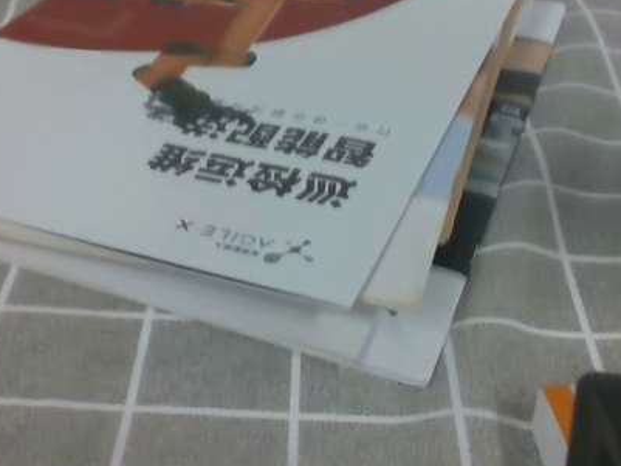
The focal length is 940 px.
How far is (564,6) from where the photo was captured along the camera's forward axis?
49.4 cm

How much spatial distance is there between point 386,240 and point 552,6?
0.787ft

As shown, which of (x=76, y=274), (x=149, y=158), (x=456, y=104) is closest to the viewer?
(x=76, y=274)

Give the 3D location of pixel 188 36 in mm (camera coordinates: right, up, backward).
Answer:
(-56, 90, -429)

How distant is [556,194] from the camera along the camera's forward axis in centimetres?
36.6

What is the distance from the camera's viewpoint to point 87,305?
1.001 feet

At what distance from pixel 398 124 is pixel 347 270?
0.300 ft

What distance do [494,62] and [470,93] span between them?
0.039m

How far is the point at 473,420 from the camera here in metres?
0.275

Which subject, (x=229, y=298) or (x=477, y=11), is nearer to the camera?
(x=229, y=298)

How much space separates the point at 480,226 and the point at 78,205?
145mm

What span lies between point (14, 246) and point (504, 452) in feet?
0.575

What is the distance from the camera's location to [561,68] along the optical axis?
0.444 metres

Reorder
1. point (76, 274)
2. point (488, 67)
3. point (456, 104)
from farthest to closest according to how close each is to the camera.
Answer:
point (488, 67), point (456, 104), point (76, 274)

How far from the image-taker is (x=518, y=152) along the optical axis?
38.6cm

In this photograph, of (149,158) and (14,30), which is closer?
(149,158)

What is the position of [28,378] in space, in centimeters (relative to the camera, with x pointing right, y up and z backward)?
(-8.5, -4.4, -28.0)

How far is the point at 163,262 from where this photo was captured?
302 millimetres

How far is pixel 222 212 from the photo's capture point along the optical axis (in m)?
0.321

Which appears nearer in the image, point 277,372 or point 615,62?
point 277,372

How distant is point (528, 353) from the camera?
0.979 feet

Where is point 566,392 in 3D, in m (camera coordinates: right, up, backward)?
(0.071, -0.044, -0.263)

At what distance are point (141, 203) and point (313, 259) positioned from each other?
0.068 meters
